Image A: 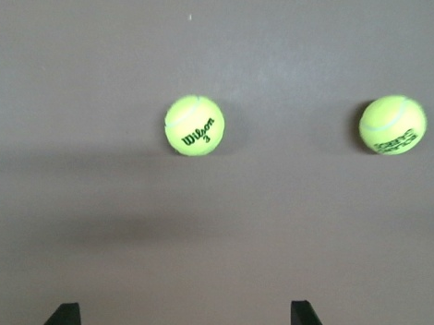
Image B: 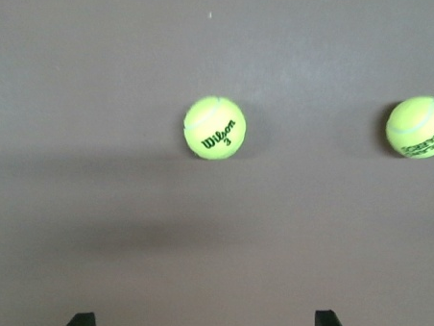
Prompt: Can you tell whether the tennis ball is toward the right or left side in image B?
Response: right

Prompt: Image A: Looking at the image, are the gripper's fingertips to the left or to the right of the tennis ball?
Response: left

